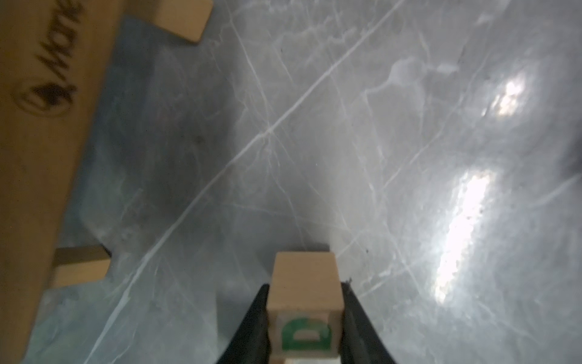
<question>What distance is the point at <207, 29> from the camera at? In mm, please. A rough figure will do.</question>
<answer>96 mm</answer>
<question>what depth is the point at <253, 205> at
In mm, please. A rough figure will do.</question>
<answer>110 mm</answer>
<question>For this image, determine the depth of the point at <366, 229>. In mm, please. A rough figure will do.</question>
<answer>102 mm</answer>
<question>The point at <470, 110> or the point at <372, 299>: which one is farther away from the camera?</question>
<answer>the point at <372, 299></answer>
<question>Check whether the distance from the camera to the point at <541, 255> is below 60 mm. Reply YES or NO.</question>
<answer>NO</answer>
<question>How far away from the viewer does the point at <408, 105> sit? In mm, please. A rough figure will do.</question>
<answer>87 mm</answer>
